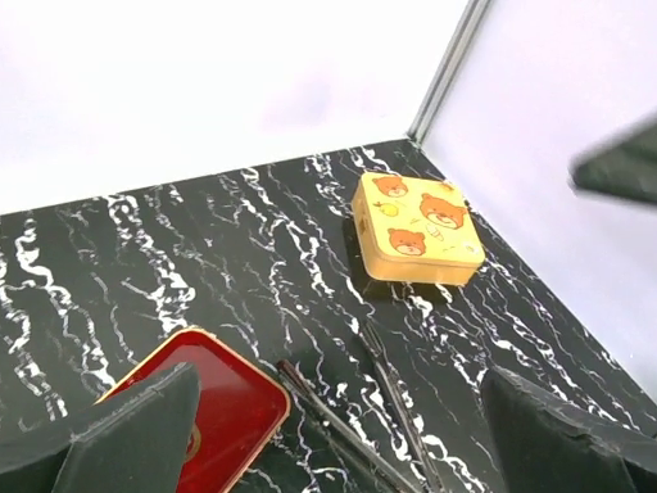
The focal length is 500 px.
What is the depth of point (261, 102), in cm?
78.4
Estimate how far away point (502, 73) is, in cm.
88.0
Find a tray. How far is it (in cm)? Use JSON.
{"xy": [223, 417], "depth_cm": 57.4}
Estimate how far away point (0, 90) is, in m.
0.560
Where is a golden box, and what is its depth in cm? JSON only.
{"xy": [416, 229], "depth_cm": 77.4}
